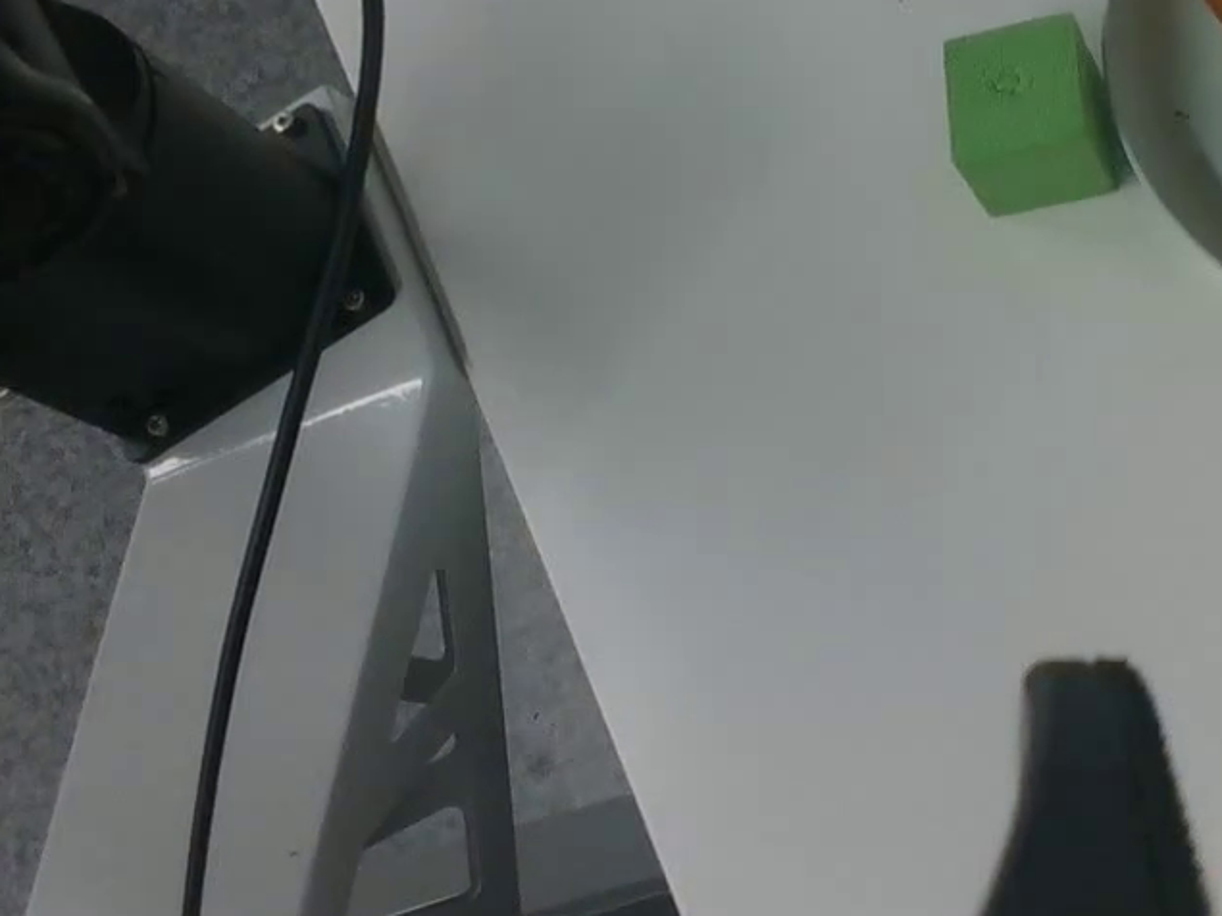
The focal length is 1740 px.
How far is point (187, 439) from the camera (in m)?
0.54
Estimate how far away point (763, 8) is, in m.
0.51
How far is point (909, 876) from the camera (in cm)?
41.2
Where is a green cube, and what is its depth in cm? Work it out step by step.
Pixel: (1028, 101)
Opposite edges: (1007, 25), (1045, 204)
Size in pixels = sqrt((1045 - 1007)^2 + (204 - 25)^2) = 183 px
Real size: about 4.6 cm
Depth = focal length * real size / size in pixels = 1740 * 4.6 / 183 = 43.7 cm
